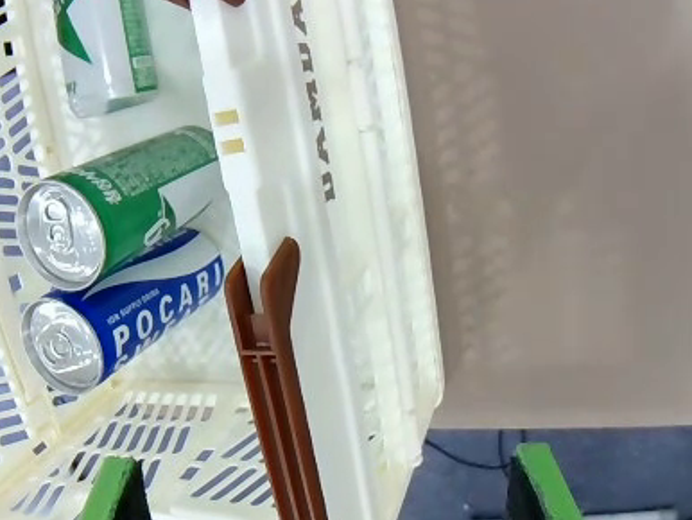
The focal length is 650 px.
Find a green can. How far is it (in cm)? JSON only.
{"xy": [104, 212], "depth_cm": 26.9}
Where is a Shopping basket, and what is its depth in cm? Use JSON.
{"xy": [276, 418], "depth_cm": 18.0}
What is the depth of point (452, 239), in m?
0.356
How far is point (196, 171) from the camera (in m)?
0.338
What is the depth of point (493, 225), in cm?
34.5
